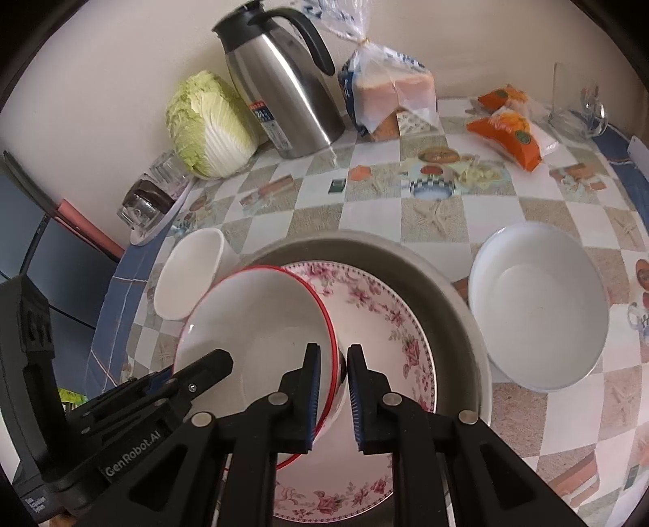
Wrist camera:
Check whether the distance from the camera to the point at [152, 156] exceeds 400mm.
yes
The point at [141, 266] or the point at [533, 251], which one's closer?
the point at [533, 251]
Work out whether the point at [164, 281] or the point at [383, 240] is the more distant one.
the point at [164, 281]
